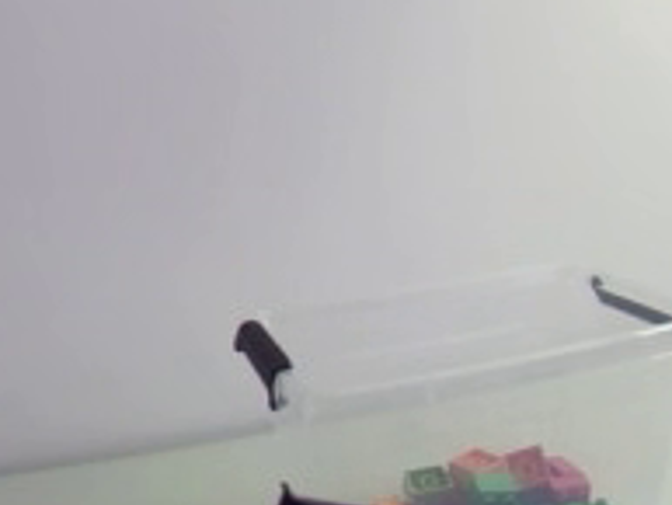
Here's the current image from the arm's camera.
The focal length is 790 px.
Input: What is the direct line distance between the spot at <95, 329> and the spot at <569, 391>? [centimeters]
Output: Estimated: 47.8 cm.
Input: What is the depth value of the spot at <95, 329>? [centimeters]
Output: It's about 73.4 cm away.
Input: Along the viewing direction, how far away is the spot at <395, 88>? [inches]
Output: The depth is 31.9 in.
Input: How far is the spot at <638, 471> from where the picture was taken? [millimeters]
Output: The depth is 469 mm.
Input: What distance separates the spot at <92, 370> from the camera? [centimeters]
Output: Maybe 73.9 cm.
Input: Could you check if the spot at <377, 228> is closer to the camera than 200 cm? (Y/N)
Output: Y
